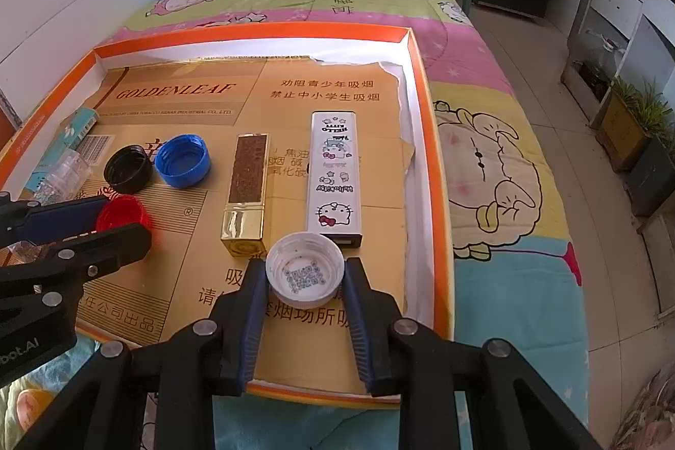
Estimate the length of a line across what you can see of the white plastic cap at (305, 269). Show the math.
Real size ≈ 3.1 cm
Endpoints: (305, 231), (305, 309)
Apparent size = 309 - 231 = 78 px
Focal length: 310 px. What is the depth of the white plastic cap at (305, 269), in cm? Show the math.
Distance = focal length × real size / apparent size = 310 × 3.1 / 78 = 12.3 cm
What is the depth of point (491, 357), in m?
0.061
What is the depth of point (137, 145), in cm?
17.2
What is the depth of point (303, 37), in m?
0.222
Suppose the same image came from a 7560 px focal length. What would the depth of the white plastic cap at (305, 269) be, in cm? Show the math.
Distance = focal length × real size / apparent size = 7560 × 3.1 / 78 = 300.5 cm
